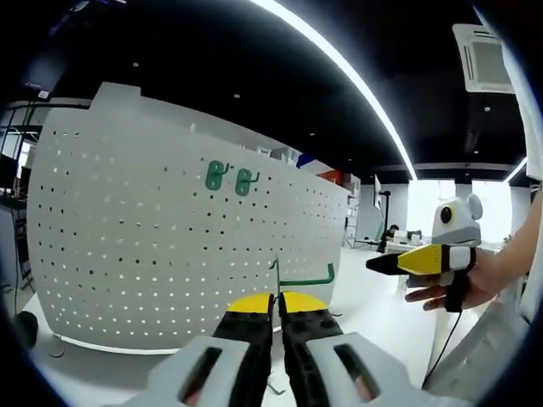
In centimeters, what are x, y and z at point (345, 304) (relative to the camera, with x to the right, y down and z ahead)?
(24.6, 33.5, 50.6)

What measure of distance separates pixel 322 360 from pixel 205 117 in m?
3.169

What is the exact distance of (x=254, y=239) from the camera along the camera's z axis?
12.20 inches

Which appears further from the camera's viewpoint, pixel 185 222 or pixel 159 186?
pixel 185 222

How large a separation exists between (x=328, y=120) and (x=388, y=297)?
116.71 inches

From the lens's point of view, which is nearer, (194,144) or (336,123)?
(194,144)

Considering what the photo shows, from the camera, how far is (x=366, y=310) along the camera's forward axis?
0.450 meters

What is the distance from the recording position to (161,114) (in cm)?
216.2

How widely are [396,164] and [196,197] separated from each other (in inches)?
206.19

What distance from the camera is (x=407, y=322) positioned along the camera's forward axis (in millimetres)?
330

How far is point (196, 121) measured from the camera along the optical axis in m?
2.539

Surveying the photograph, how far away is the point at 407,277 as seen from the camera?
598mm

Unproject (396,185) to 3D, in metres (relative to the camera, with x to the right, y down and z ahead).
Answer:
(4.013, -0.602, 4.827)

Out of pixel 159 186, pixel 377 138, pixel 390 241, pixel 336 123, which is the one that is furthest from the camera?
pixel 390 241

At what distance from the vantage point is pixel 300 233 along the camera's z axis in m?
0.381

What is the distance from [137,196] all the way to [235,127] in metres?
3.119

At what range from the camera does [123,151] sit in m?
0.174

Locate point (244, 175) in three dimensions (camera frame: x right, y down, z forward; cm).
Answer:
(-4.4, -4.5, 29.3)

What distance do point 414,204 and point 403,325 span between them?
5.699 metres

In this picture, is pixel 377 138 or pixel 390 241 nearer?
pixel 377 138

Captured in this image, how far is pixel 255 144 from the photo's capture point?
324.6 centimetres

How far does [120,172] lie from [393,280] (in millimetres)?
1096

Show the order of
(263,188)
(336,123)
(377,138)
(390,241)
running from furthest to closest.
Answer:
1. (390,241)
2. (377,138)
3. (336,123)
4. (263,188)
